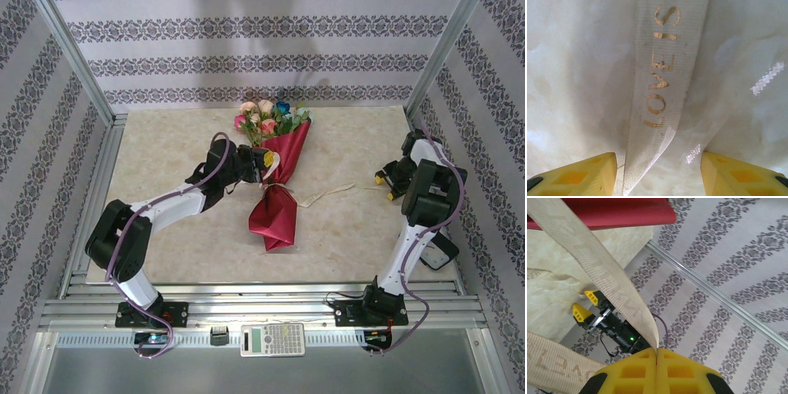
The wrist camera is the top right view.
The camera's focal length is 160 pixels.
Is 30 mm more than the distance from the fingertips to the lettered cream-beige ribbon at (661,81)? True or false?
false
